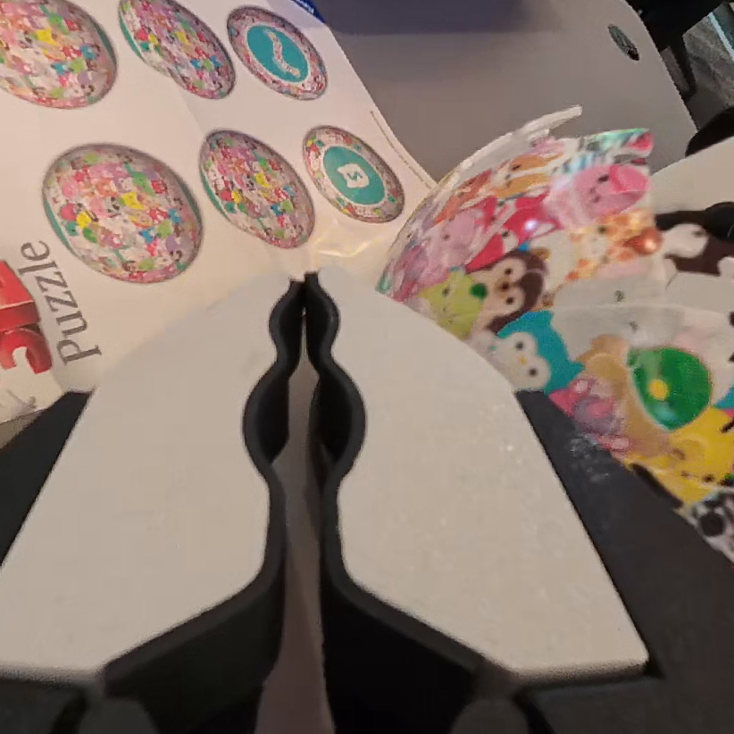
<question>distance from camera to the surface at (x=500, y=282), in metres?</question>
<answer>About 0.13 m.</answer>
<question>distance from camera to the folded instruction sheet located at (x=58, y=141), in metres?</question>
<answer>About 0.19 m.</answer>
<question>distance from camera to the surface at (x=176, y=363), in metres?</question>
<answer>About 0.10 m.</answer>
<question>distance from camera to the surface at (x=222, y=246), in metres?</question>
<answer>About 0.21 m.</answer>
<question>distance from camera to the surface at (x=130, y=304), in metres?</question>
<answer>About 0.18 m.</answer>
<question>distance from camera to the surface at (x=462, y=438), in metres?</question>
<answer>About 0.09 m.</answer>
